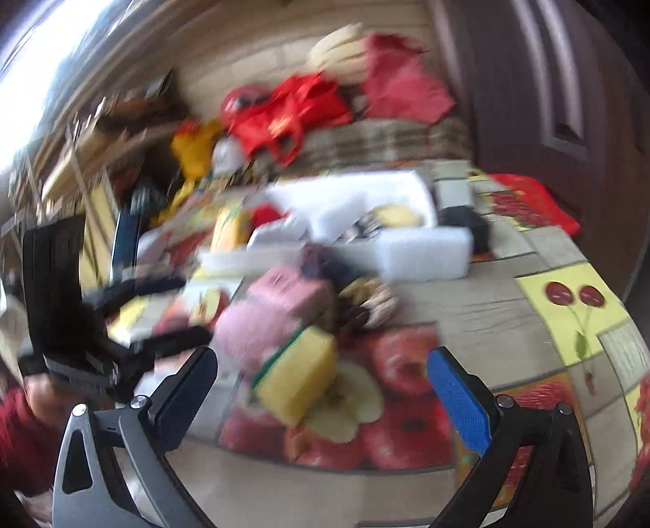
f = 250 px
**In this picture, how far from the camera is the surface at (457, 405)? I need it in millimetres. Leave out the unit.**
73

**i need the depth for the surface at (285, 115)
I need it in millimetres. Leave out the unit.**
666

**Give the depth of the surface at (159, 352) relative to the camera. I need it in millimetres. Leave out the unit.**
115

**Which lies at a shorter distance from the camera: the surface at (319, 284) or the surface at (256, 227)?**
surface at (319, 284)

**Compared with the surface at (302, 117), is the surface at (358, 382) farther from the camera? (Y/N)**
N

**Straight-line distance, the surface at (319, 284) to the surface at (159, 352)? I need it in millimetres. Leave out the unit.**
143

